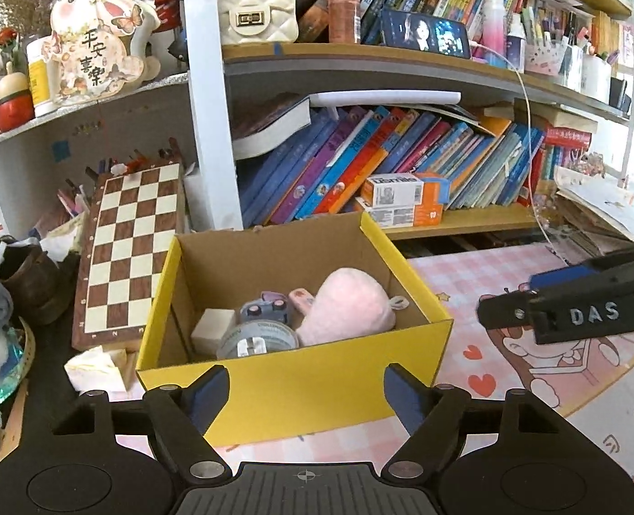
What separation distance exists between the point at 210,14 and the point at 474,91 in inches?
23.52

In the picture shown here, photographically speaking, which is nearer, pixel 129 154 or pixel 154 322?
pixel 154 322

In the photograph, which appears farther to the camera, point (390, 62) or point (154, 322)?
point (390, 62)

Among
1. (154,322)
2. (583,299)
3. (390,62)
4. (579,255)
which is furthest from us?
(579,255)

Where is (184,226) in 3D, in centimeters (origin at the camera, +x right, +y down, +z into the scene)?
(-18.8, -4.6, 45.6)

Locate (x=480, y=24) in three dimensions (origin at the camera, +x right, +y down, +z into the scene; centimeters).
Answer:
(28.6, -41.7, 44.0)

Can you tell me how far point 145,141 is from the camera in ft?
2.013

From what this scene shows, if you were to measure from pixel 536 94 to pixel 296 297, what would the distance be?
676mm

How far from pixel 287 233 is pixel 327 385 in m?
0.208

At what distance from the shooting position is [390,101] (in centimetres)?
40.4

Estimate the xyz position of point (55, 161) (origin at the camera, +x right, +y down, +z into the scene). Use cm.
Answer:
(-57.7, -23.2, 56.8)

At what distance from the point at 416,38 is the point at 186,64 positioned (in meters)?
0.344

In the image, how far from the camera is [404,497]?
0.048 m

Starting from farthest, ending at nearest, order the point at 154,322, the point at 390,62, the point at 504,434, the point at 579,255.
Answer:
the point at 579,255 > the point at 390,62 > the point at 154,322 > the point at 504,434

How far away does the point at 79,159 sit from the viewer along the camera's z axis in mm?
587

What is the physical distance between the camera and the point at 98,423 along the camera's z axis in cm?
6.4

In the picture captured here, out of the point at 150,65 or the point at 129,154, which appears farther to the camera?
the point at 129,154

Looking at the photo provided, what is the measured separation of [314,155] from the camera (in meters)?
0.521

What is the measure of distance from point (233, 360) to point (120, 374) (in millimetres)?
193

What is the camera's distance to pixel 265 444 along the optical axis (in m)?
0.269

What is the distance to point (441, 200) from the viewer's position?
540 mm

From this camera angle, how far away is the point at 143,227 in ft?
1.333

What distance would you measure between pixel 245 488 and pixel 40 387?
15.28 inches
